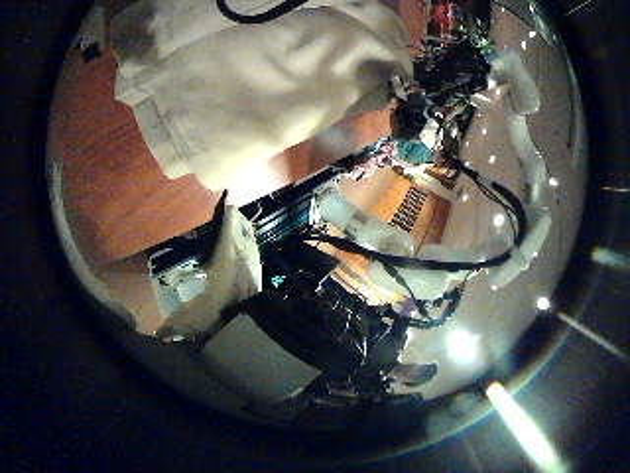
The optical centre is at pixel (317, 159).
Which of these is closer to the viewer: the spot at (199, 107) or the spot at (186, 196)?
(1) the spot at (186, 196)
(2) the spot at (199, 107)
Answer: 2
From the camera's point of view, is the spot at (319, 24) more than 20 cm away?
(1) No
(2) Yes
Answer: 1
What distance separates the spot at (284, 30) from the camera?
(1) 11 cm
(2) 6 cm
Answer: 1
